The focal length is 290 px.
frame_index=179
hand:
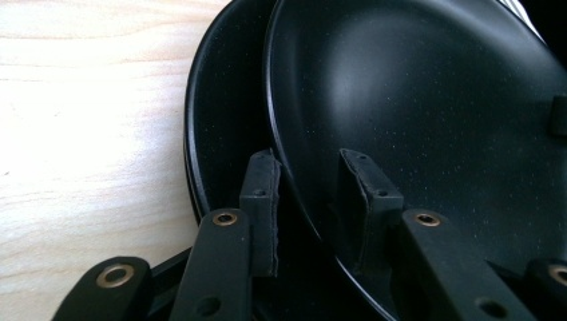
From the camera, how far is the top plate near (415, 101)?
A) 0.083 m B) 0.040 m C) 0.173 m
C) 0.173 m
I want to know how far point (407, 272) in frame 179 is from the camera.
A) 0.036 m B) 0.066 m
B) 0.066 m
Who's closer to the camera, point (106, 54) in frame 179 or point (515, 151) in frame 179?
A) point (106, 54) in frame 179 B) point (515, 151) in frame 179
A) point (106, 54) in frame 179
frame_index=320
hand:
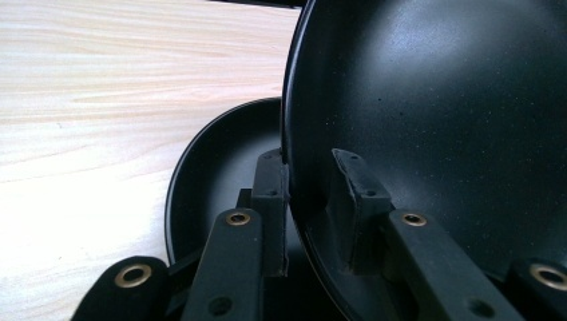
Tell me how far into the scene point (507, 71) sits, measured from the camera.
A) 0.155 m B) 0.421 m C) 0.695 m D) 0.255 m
A) 0.155 m
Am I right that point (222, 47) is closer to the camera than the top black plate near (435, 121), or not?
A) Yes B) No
B) No
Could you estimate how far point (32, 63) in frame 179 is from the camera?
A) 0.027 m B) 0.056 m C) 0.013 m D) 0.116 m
D) 0.116 m
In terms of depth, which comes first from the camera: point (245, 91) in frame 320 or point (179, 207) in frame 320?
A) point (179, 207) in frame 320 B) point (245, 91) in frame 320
A) point (179, 207) in frame 320
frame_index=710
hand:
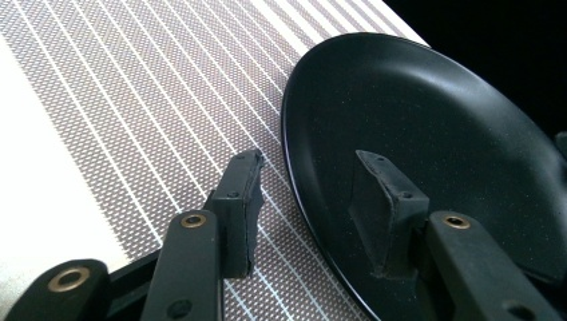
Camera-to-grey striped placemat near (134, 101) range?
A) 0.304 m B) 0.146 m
B) 0.146 m
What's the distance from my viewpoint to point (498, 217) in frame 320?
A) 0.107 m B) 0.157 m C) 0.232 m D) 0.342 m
B) 0.157 m
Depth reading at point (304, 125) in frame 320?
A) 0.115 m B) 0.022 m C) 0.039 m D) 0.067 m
A) 0.115 m
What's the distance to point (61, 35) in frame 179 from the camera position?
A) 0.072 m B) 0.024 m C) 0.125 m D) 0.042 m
C) 0.125 m
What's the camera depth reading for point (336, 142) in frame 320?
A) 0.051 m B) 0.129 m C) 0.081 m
B) 0.129 m
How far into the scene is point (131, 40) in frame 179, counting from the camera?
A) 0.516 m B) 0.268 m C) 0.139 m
C) 0.139 m
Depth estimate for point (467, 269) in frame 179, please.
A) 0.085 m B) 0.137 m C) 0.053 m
C) 0.053 m
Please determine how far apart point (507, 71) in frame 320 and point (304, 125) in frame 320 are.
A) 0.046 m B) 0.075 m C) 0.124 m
C) 0.124 m
